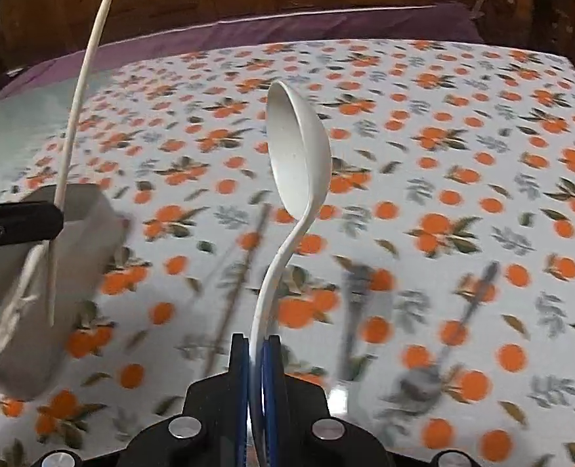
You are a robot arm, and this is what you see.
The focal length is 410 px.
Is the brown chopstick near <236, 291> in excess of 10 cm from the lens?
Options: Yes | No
Yes
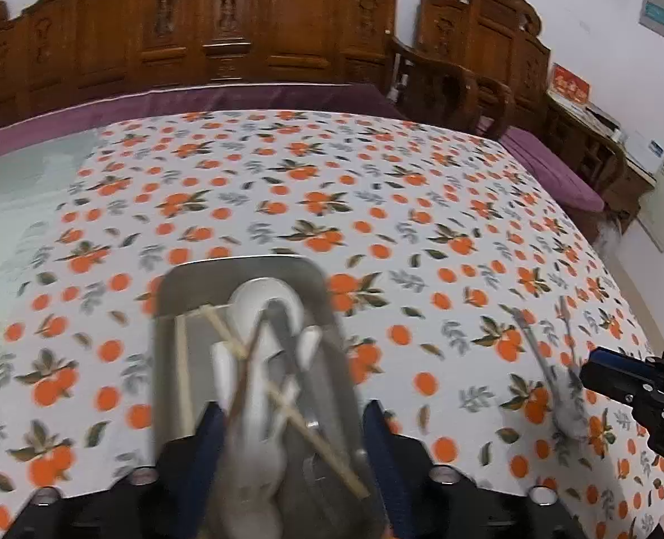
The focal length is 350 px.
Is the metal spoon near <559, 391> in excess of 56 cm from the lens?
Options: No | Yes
No
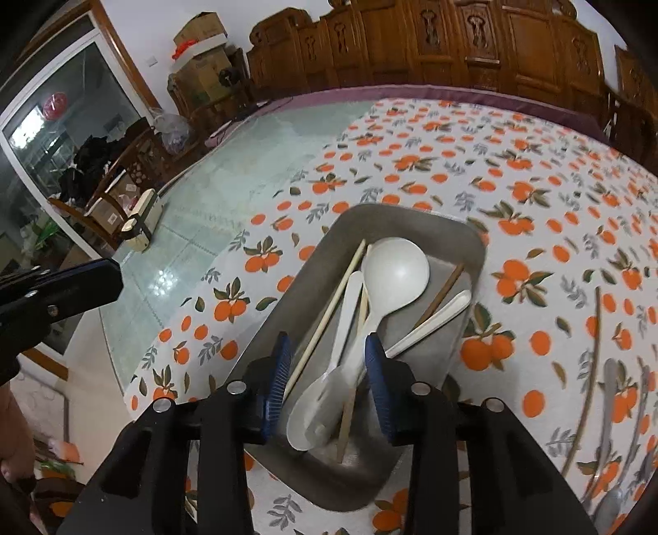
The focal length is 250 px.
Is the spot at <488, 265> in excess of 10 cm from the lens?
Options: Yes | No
Yes
